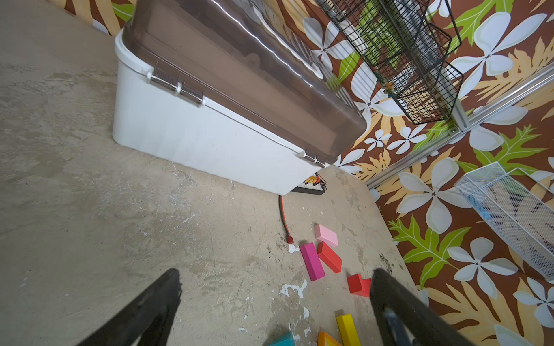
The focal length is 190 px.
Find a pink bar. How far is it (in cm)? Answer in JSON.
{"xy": [316, 272], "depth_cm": 35.9}
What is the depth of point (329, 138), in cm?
30.6
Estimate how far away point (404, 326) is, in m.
0.074
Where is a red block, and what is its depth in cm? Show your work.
Position in the image: (329, 257)
Endpoints: (318, 246), (341, 269)
Span in the image = √((341 - 318)² + (269 - 246)²) = 33 px
Real span ≈ 6.8 cm
Depth = focal length × real span / span in the image = 190 × 6.8 / 33 = 39.2 cm
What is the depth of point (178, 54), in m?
0.190
